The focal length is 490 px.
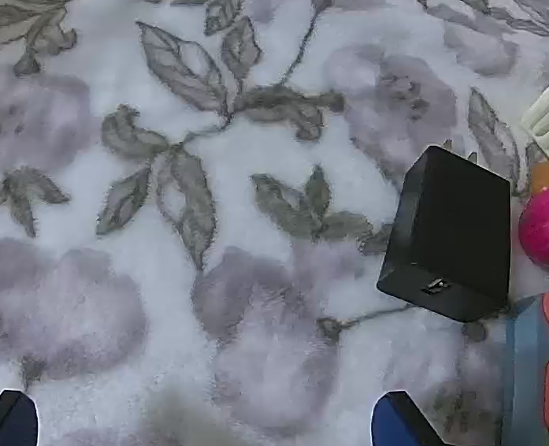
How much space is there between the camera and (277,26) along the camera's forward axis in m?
0.210

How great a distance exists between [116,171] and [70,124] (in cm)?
2.9

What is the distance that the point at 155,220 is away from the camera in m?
0.167

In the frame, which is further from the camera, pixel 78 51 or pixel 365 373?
pixel 78 51

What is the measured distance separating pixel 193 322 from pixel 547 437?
14.0 cm

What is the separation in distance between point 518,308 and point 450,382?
0.042 metres

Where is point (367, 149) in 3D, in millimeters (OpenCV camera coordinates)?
(38, -30, 195)

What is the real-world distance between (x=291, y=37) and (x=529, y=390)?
0.176 metres

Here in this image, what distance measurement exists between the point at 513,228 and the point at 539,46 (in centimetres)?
13.4

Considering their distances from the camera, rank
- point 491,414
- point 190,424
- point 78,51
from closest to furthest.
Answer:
point 190,424, point 491,414, point 78,51

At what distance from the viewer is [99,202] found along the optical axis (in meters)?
0.165

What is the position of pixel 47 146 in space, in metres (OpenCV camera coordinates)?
(-0.086, -0.031, 0.169)

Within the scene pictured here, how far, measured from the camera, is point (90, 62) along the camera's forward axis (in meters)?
0.186

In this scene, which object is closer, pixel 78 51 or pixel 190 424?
pixel 190 424

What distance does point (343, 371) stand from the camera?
0.161 metres

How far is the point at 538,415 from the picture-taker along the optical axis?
0.496 ft

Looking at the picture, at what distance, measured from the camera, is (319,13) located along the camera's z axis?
217 millimetres

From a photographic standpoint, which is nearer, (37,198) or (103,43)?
(37,198)

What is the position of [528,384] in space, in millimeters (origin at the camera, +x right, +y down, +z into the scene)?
(97, 57, 157)

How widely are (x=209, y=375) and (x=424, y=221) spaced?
0.088m

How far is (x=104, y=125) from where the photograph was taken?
0.177m

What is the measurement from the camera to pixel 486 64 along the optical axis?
0.222 m

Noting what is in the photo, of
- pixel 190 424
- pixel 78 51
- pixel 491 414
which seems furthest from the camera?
pixel 78 51
